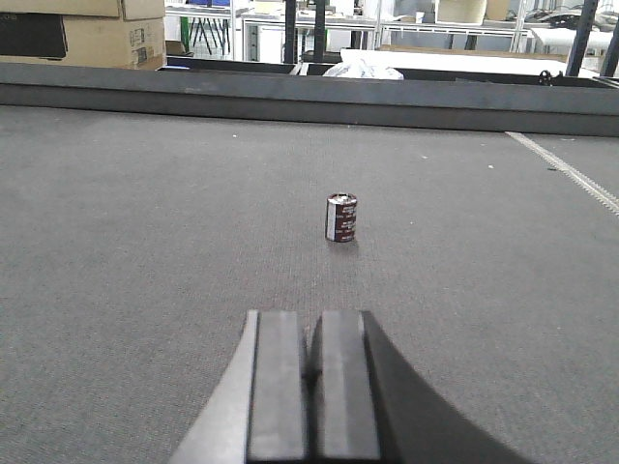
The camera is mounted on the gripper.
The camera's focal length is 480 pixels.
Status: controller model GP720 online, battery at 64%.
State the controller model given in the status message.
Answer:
The controller model is GP720.
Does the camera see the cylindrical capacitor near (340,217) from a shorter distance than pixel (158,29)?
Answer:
Yes.
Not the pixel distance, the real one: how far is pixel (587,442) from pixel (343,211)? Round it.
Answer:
Approx. 11 inches.
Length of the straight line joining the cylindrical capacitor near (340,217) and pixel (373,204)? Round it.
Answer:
Approx. 4 inches.
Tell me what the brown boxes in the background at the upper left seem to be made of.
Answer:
They seem to be made of cardboard.
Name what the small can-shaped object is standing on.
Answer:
The flat grey surface
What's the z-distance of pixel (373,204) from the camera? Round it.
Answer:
Approx. 23 inches.
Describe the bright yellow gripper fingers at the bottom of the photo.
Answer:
The gripper fingers are dark grey or black, not yellow.
